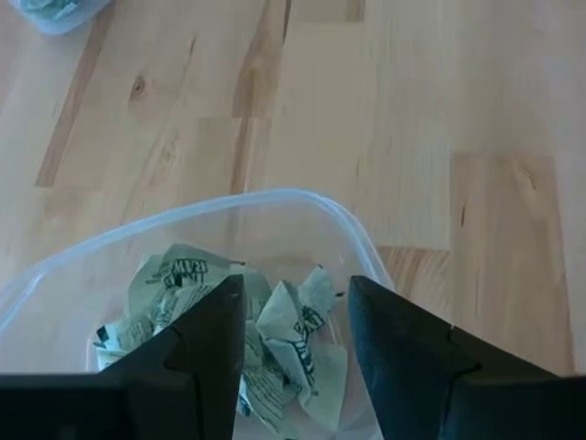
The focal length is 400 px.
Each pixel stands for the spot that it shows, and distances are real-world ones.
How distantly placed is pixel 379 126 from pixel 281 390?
0.428 feet

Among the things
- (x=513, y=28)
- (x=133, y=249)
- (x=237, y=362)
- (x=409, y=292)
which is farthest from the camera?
(x=513, y=28)

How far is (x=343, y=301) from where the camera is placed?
16.8 cm

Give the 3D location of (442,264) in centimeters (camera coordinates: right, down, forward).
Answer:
(6.3, 1.9, 17.3)

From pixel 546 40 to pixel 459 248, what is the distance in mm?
119

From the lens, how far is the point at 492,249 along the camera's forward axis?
0.173 m

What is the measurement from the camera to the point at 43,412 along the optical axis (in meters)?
0.033

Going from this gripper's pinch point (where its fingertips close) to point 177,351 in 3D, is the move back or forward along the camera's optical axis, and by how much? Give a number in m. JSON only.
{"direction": "back", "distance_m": 0.047}

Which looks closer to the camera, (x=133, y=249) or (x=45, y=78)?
(x=133, y=249)

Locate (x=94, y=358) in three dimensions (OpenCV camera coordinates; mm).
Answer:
(-90, 63, 171)

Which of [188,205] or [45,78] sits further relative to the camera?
[45,78]

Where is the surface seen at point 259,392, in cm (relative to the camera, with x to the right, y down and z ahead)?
(-1.2, 6.1, 13.8)

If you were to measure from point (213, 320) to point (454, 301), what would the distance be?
12.4 cm

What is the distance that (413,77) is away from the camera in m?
0.207

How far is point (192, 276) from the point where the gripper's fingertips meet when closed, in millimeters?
63

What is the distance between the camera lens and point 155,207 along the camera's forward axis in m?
0.197

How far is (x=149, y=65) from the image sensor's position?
0.758 ft

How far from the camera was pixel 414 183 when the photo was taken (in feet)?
0.614

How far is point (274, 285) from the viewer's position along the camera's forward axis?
0.581 ft

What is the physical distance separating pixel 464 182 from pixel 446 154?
0.052 feet

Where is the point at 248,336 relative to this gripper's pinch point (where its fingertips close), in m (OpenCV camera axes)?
(-0.018, 0.023, 0.035)

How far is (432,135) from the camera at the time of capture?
0.195 metres

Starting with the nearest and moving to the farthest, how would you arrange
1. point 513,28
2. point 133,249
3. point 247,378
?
point 247,378
point 133,249
point 513,28

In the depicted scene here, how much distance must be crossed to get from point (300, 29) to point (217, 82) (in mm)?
56

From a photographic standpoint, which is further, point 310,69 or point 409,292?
point 310,69

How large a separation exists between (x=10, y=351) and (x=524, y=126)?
266 millimetres

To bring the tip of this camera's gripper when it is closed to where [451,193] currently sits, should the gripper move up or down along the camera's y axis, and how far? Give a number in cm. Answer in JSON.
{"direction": "up", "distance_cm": 3.2}
